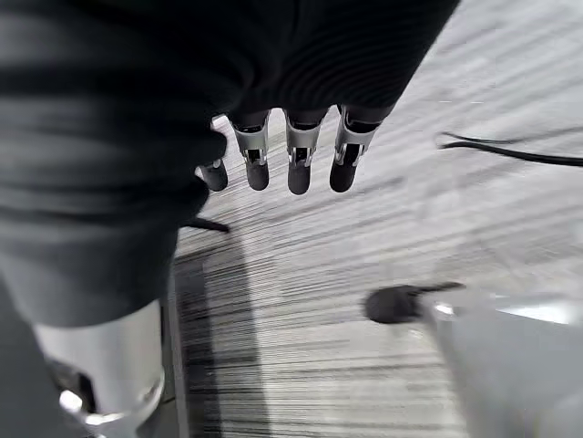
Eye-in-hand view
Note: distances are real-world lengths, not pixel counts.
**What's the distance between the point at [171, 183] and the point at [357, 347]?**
0.596 m

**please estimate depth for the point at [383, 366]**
0.553 m

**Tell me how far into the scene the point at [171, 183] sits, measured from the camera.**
0.066 m

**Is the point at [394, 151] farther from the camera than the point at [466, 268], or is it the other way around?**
The point at [394, 151]

